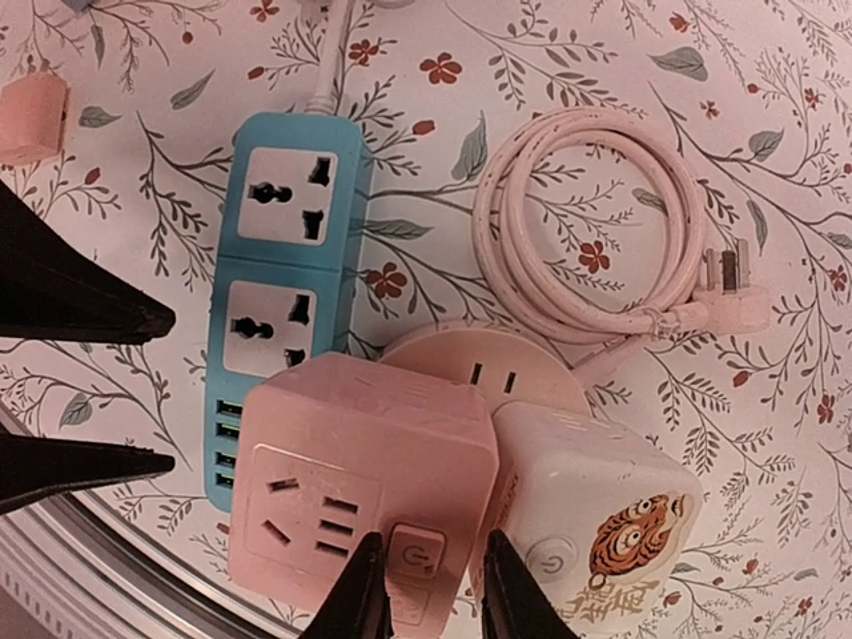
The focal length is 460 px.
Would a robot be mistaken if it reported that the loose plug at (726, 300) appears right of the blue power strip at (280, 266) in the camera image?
no
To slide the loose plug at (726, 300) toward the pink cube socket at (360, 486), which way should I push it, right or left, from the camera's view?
left
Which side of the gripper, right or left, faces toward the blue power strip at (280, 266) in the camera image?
left
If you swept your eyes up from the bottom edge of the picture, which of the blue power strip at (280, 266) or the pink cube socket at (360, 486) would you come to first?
the pink cube socket
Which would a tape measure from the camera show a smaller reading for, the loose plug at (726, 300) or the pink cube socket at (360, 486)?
the pink cube socket
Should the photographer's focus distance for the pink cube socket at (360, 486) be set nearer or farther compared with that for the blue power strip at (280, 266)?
nearer
